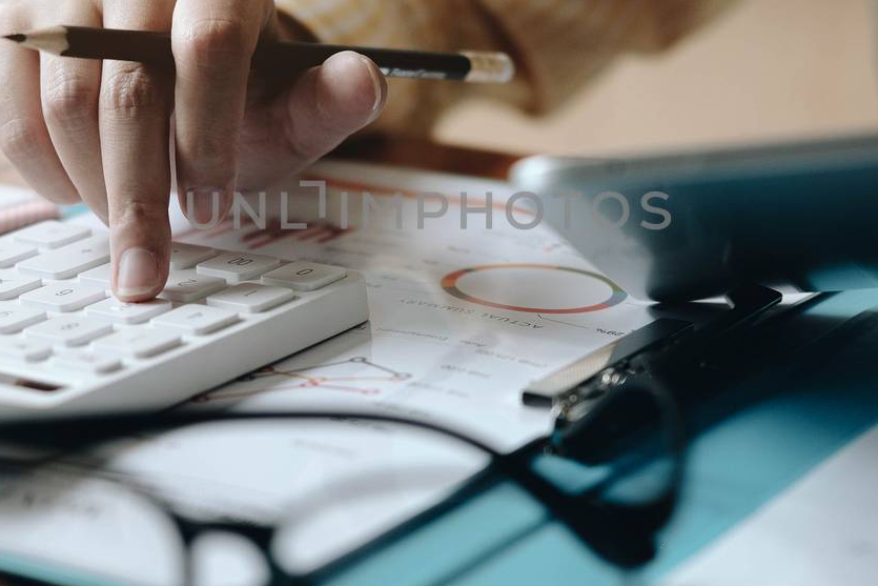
- To grasp the pencil at column 272, row 56, what opening width is needed?
- about 0.6 cm
- what is distance of the pencil at column 272, row 56 to the camera
- about 59.6 cm
